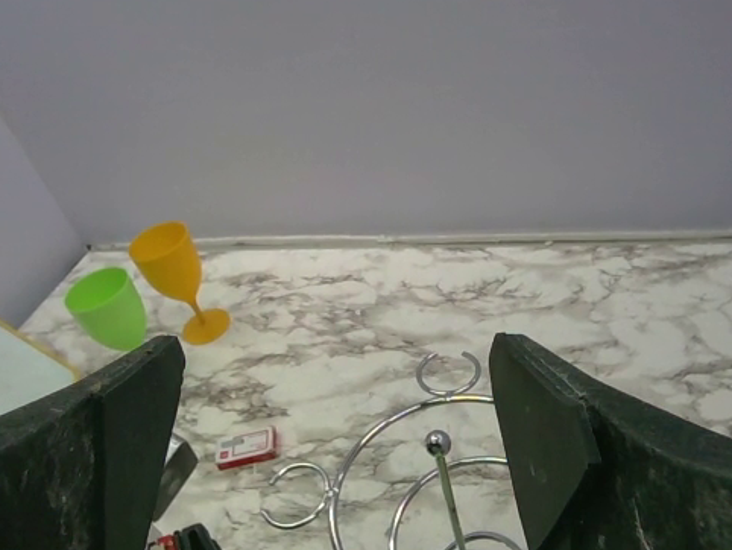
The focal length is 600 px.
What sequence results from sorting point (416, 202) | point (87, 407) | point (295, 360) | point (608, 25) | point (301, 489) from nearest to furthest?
point (87, 407)
point (301, 489)
point (608, 25)
point (295, 360)
point (416, 202)

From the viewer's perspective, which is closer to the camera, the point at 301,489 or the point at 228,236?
the point at 301,489

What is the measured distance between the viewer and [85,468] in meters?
0.094

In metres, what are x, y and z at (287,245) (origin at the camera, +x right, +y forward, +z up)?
(-0.132, 1.011, 0.050)

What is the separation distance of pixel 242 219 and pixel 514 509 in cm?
66.6

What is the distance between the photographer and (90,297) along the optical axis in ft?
2.442

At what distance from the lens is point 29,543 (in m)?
0.078

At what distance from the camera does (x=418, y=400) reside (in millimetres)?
709

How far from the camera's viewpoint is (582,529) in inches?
3.64

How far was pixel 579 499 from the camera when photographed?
0.093 metres

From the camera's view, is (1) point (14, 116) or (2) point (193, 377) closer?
(2) point (193, 377)

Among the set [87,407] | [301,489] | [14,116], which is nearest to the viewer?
[87,407]

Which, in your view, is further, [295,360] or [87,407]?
[295,360]

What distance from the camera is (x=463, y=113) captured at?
2.664ft

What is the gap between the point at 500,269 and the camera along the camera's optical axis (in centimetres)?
85.4

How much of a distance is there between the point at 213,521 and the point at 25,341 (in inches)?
16.03

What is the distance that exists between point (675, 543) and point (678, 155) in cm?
82.7

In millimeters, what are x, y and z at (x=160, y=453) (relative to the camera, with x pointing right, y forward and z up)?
(-45, 130, -39)

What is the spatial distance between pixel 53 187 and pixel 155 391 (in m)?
1.127

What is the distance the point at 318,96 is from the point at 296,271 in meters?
0.272

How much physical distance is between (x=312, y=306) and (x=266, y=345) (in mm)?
91

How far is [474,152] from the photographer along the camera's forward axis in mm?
847

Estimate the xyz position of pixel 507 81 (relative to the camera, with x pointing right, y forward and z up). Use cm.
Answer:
(18.3, 76.8, 24.9)
